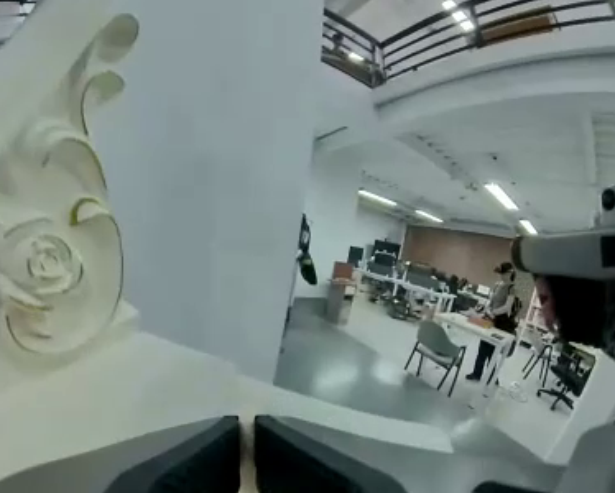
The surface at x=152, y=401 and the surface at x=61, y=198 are 17.7 cm apart.
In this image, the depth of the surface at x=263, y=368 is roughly 61.3 cm.
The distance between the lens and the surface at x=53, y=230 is 12.4 cm.
